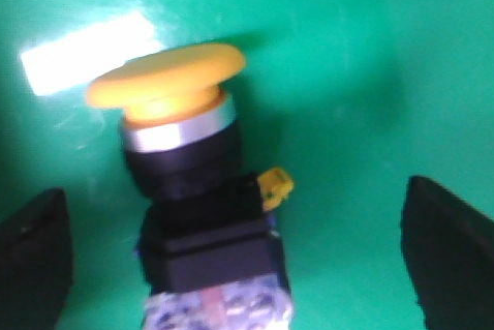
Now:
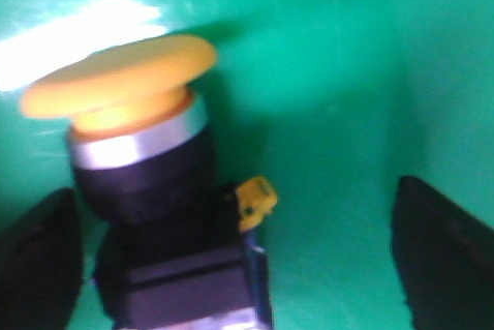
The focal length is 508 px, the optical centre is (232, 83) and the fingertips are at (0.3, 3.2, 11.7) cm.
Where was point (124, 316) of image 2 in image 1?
[162, 281]
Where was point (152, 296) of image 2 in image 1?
[187, 263]
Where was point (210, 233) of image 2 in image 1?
[238, 210]
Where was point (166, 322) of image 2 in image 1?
[200, 286]
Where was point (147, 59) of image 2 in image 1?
[191, 61]
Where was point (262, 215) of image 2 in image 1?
[280, 198]
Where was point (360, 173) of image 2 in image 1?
[364, 165]
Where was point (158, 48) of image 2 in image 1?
[198, 53]
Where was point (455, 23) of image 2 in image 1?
[447, 32]
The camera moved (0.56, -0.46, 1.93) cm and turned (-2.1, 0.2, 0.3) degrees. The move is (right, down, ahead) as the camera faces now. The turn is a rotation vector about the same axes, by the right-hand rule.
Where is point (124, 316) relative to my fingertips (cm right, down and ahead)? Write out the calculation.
Match in image 1: (162, 281)
Lens distortion: small
Without the rotation = (162, 281) rotated by (2.1, -0.2, -0.3) degrees = (162, 260)
Shift in y = 260 − 316 = -56 px
Pixels from centre = 260 − 83 = 177 px
Depth = (focal length × move down − pixels from centre × move ahead) ÷ shift = (508 × (-0.46) − 177 × 1.93) ÷ (-56) = (-233.68 − 341.61) ÷ (-56) = -575.29 ÷ (-56) = 10.3 cm
Right of the camera = (x − centre x) × depth ÷ focal length = (124 − 232) × 10.3 ÷ 508 = -2.2 cm
Down from the camera = (y − centre y) × depth ÷ focal length = (316 − 83) × 10.3 ÷ 508 = 4.7 cm
Offset = (right, down, depth) − fingertips = (-2.2, 4.7, 10.3) − (0.3, 3.2, 11.7) = (-2.5, 1.5, -1.4) cm
If I closed now, would that point be between the fingertips? maybe
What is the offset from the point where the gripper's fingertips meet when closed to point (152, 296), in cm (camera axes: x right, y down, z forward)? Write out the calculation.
Match in image 1: (187, 263)
Lens distortion: small
Without the rotation = (187, 263) rotated by (2.1, -0.2, -0.3) degrees = (187, 243)
Shift in y = 243 − 296 = -53 px
Pixels from centre = 243 − 83 = 160 px
Depth = (focal length × move down − pixels from centre × move ahead) ÷ shift = (508 × (-0.46) − 160 × 1.93) ÷ (-53) = (-233.68 − 308.8) ÷ (-53) = -542.48 ÷ (-53) = 10.2 cm
Right of the camera = (x − centre x) × depth ÷ focal length = (152 − 232) × 10.2 ÷ 508 = -1.6 cm
Down from the camera = (y − centre y) × depth ÷ focal length = (296 − 83) × 10.2 ÷ 508 = 4.3 cm
Offset = (right, down, depth) − fingertips = (-1.6, 4.3, 10.2) − (0.3, 3.2, 11.7) = (-1.9, 1.1, -1.5) cm
If I closed now, would that point be between the fingertips? yes
